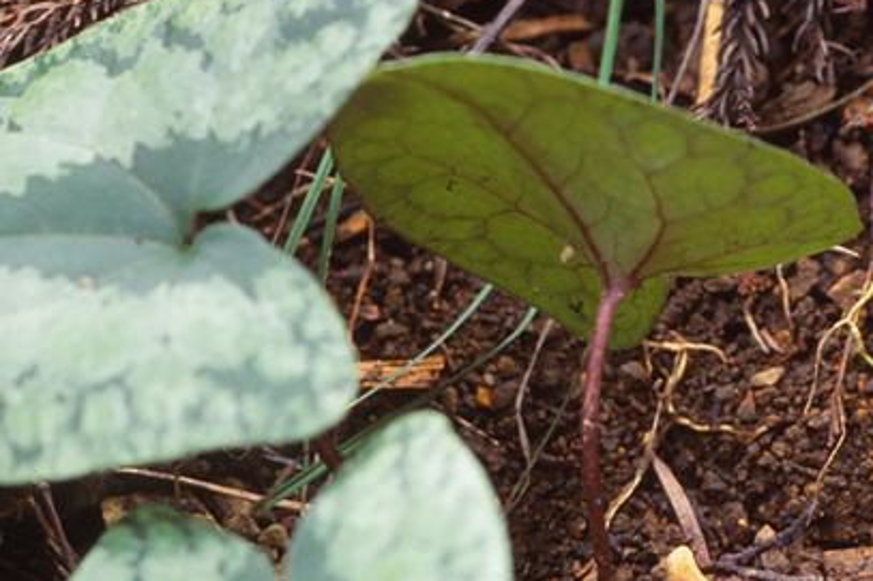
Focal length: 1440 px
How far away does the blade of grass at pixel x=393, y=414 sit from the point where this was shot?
27 cm

